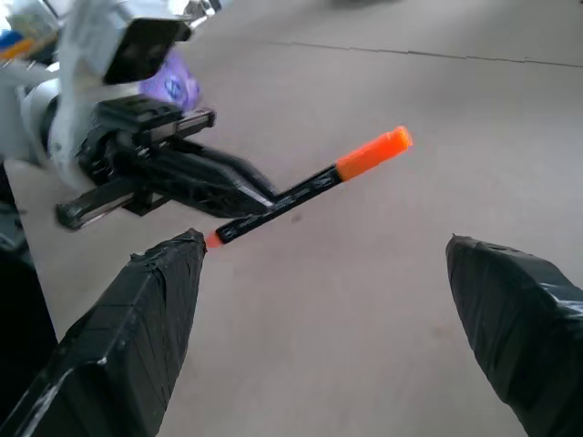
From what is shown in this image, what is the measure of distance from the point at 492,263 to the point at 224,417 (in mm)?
146

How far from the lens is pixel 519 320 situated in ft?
0.224

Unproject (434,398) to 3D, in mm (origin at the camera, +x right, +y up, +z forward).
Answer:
(55, -67, 133)

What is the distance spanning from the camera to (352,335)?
0.174m

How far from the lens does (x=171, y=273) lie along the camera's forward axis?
0.259 feet

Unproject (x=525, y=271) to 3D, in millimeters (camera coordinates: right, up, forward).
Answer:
(47, -11, 70)

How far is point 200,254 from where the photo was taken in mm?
100

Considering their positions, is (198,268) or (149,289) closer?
(149,289)

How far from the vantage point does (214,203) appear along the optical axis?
17.0cm

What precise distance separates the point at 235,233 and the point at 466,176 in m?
0.134

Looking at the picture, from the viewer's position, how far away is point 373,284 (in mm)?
186

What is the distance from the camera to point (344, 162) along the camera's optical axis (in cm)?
16.9

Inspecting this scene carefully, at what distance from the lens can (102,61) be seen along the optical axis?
16.6cm

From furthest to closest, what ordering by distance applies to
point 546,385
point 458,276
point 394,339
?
1. point 394,339
2. point 458,276
3. point 546,385

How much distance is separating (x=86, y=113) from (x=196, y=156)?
6.5 cm

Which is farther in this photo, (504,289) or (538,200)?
(538,200)

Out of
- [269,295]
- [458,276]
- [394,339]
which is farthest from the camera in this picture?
[269,295]

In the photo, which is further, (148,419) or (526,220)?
(526,220)

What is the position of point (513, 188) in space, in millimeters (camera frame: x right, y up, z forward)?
(120, 16, 188)

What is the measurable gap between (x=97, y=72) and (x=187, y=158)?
0.062m

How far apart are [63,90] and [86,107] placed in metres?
0.014

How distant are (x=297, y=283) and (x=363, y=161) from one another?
2.99 inches

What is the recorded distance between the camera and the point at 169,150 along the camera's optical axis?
17.9 centimetres
